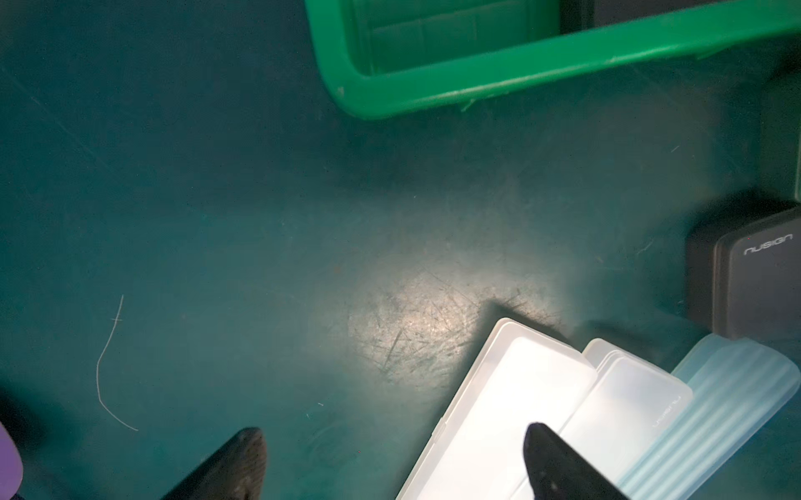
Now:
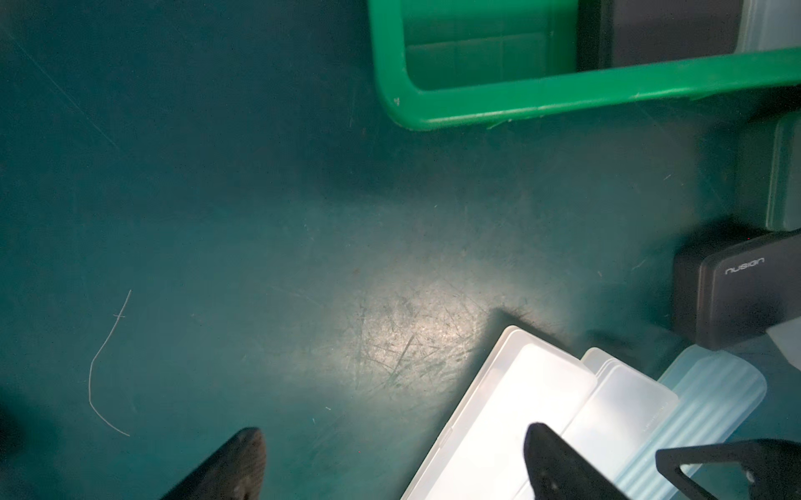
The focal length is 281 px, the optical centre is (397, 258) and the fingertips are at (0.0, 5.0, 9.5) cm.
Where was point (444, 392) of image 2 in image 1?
[437, 388]
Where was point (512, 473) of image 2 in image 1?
[511, 468]
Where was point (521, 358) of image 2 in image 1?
[512, 352]
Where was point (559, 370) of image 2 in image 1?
[555, 363]
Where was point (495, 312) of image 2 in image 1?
[486, 304]
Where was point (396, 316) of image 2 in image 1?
[382, 311]
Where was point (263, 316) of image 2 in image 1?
[250, 316]
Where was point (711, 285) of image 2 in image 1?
[727, 267]
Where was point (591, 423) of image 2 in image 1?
[593, 420]
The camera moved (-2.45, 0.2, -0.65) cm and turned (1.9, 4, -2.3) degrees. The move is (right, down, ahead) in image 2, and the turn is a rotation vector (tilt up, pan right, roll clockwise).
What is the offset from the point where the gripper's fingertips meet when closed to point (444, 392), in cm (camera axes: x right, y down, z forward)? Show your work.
In image 1: (437, 388)
Lens distortion: small
With the camera's turn undone = (437, 388) rotated by (-1.9, -4, 2.3) degrees = (412, 400)
Shift in x = 412 - 444 = -32 px
Pixels from centre = 412 - 397 = 15 px
Depth = (focal length * move right - pixels from centre * move ahead) / shift = (281 * (-2.45) - 15 * (-0.65)) / (-32) = (-688.45 - (-9.75)) / (-32) = -678.7 / (-32) = 21.2 cm
Right of the camera ≈ 3.6 cm
Down from the camera ≈ 9.5 cm
Offset = (right, down, depth) - fingertips = (3.6, 9.5, 21.2) - (0.0, 5.0, 9.5) = (3.6, 4.5, 11.7) cm
Is that point where the fingertips would close? no
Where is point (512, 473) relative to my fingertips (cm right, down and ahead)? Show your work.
In image 1: (511, 468)
Lens distortion: small
With the camera's turn undone = (511, 468) rotated by (-1.9, -4, 2.3) degrees = (483, 482)
Shift in x = 483 - 512 = -29 px
Pixels from centre = 483 - 397 = 86 px
Depth = (focal length * move right - pixels from centre * move ahead) / shift = (281 * (-2.45) - 86 * (-0.65)) / (-29) = (-688.45 - (-55.9)) / (-29) = -632.55 / (-29) = 21.8 cm
Right of the camera ≈ 9.0 cm
Down from the camera ≈ 15.7 cm
Offset = (right, down, depth) - fingertips = (9.0, 15.7, 21.8) - (0.0, 5.0, 9.5) = (9.0, 10.7, 12.3) cm
Is that point where the fingertips would close? no
